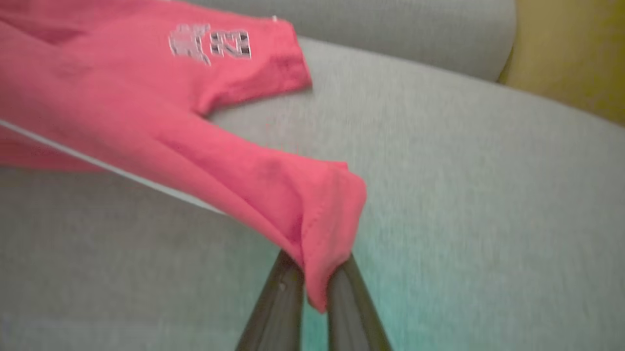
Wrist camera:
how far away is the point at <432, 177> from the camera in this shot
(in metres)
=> I'd estimate 0.155 metres.
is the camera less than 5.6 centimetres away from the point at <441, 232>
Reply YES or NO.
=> NO
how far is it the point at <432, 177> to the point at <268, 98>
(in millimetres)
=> 127 millimetres or so.
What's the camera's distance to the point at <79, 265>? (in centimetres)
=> 11.5 centimetres.
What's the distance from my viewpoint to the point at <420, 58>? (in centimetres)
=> Its depth is about 36.0 centimetres.
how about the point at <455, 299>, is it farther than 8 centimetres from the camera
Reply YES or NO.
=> YES
